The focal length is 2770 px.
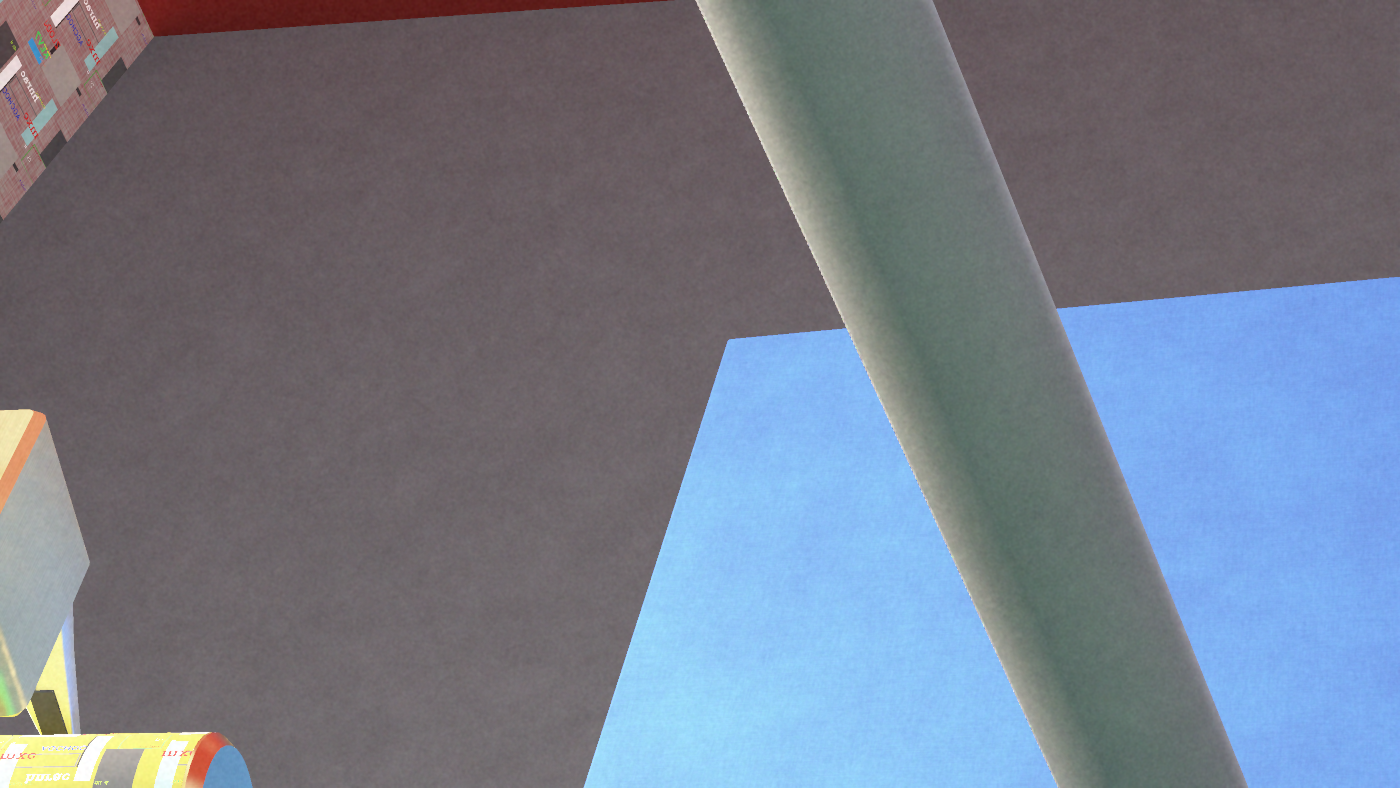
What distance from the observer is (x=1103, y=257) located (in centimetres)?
284.9

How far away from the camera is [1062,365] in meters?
0.719

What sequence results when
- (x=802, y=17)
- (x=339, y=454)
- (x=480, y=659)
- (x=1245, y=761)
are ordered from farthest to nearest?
1. (x=339, y=454)
2. (x=480, y=659)
3. (x=1245, y=761)
4. (x=802, y=17)

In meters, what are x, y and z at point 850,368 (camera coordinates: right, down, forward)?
(0.078, -0.013, 1.431)

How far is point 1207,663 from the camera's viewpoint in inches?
47.03

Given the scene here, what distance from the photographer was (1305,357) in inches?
52.57

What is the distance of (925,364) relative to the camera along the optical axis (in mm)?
702

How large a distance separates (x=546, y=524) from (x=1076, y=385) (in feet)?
6.741

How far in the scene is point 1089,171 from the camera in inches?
117.16

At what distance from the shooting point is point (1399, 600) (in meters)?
1.192

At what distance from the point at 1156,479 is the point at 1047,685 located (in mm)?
539

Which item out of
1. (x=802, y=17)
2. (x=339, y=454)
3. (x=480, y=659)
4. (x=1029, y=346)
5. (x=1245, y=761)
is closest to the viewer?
(x=802, y=17)

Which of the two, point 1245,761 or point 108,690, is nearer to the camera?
point 1245,761

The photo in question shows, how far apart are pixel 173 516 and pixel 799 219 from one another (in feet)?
7.697

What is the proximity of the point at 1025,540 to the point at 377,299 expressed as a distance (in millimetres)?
2488

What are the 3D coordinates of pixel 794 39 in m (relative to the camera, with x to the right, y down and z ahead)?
(0.022, -0.082, 0.643)

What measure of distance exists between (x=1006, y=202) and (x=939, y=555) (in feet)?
2.018

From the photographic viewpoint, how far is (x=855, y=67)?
0.648 m

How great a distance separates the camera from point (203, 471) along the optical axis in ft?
9.859

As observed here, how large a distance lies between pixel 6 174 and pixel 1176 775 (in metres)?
3.005

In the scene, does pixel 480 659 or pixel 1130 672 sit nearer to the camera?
pixel 1130 672

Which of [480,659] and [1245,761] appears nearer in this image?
[1245,761]

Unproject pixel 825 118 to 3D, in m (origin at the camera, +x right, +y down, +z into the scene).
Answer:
(0.030, -0.065, 0.656)
